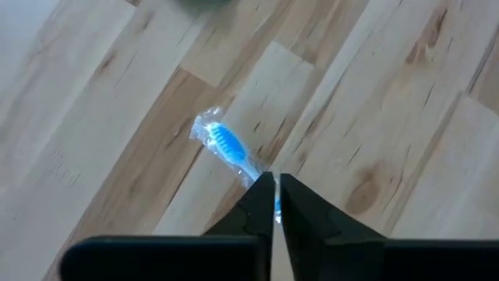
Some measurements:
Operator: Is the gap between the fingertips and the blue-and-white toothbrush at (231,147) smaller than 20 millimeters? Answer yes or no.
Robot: No.
